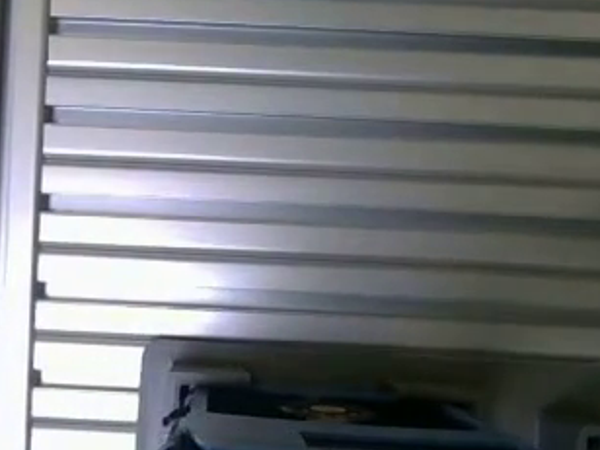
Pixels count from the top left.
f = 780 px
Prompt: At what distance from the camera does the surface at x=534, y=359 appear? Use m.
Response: About 0.359 meters.

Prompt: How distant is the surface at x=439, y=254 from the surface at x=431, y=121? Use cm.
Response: About 6.0 centimeters.

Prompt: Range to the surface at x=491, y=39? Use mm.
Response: About 374 millimeters.

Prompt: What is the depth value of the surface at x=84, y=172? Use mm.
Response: About 348 millimeters.

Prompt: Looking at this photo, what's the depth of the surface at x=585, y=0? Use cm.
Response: About 38.2 centimeters.

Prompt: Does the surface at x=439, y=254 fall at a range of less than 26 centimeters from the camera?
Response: Nope.

